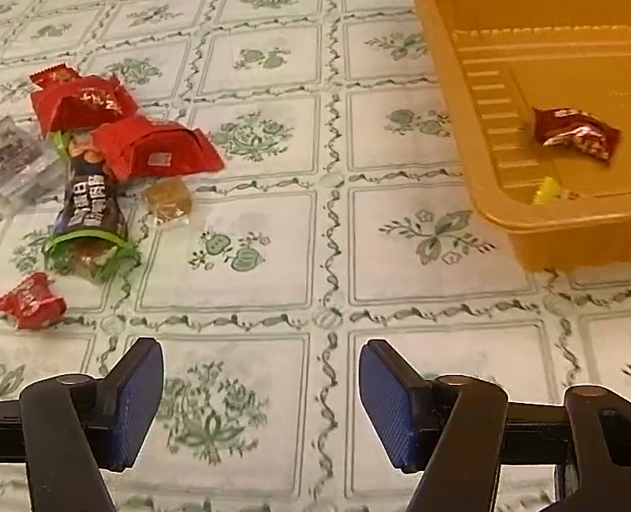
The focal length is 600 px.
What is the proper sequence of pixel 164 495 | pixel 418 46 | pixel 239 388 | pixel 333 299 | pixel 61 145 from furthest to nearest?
pixel 418 46 → pixel 61 145 → pixel 333 299 → pixel 239 388 → pixel 164 495

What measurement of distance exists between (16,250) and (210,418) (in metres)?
0.160

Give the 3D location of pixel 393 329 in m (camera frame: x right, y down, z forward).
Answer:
(0.033, 0.031, 0.256)

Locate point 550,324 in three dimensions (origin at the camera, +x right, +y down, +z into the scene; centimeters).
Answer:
(10.0, 3.0, 24.8)

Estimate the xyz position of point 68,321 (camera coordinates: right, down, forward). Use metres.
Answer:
(-0.118, 0.033, 0.278)

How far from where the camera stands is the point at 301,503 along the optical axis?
0.212 metres

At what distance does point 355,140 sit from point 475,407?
264 millimetres

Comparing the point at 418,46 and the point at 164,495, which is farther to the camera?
the point at 418,46

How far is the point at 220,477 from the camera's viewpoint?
22.1cm

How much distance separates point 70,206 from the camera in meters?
0.310

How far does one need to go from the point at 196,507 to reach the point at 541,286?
6.70 inches

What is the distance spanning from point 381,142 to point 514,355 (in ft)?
0.482

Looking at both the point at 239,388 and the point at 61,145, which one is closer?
the point at 239,388

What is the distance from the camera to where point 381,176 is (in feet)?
1.041

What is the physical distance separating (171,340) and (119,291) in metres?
0.043

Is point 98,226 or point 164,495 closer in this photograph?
point 164,495

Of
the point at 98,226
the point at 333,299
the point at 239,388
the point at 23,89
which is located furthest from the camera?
the point at 23,89

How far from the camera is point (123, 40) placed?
0.449 m

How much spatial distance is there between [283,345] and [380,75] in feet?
0.665

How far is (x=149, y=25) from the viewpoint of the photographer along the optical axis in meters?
0.458

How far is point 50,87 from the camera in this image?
0.369m

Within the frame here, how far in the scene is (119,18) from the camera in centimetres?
47.8

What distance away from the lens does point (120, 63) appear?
43.2 cm
